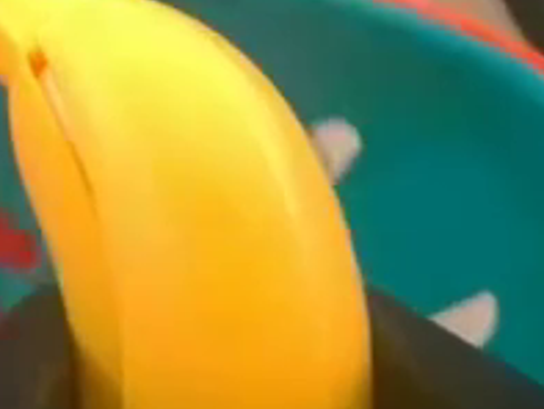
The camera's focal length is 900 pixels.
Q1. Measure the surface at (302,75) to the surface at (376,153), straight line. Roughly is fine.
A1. 0.03m

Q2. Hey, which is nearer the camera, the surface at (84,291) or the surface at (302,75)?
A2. the surface at (84,291)

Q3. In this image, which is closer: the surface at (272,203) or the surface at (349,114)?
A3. the surface at (272,203)

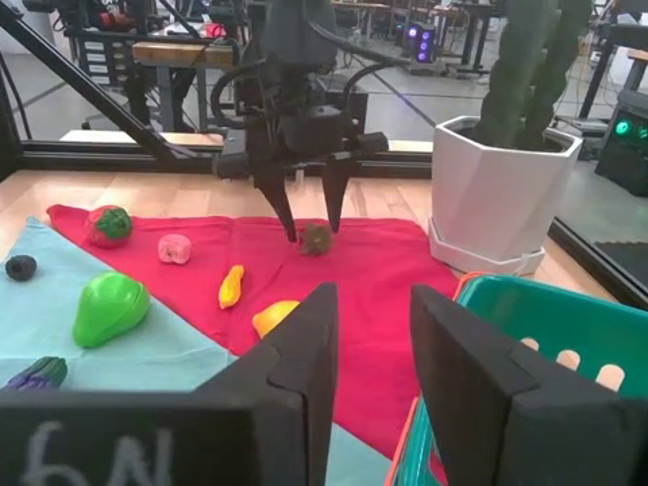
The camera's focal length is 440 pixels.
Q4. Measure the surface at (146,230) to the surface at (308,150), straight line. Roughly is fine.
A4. 0.22m

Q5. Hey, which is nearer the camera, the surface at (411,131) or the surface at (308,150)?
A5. the surface at (308,150)

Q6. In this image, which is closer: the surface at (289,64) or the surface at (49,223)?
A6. the surface at (289,64)

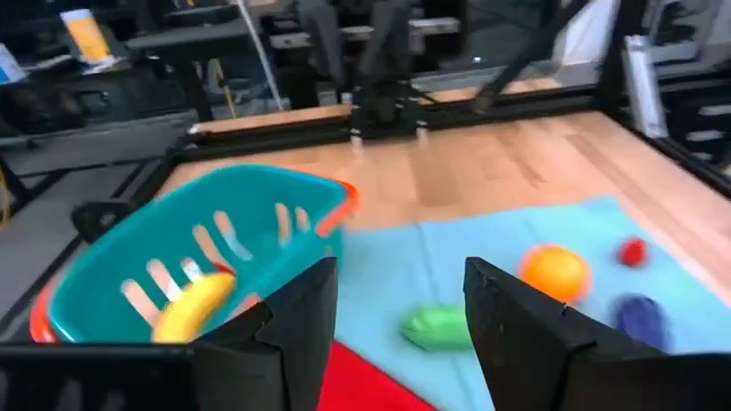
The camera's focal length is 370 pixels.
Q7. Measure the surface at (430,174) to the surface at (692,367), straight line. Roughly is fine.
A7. 0.47m

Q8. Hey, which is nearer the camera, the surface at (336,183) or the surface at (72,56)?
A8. the surface at (336,183)

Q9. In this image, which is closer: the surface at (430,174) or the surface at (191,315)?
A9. the surface at (191,315)

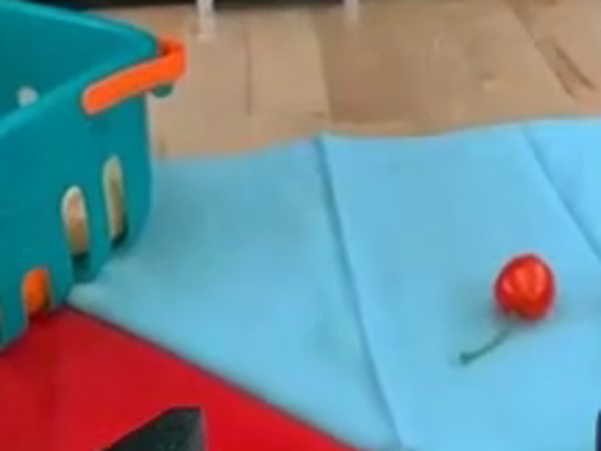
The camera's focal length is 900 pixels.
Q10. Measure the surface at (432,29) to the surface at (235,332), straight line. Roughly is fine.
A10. 0.33m

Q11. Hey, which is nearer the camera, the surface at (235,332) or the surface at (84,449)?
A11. the surface at (84,449)

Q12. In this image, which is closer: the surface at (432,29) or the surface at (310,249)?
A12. the surface at (310,249)

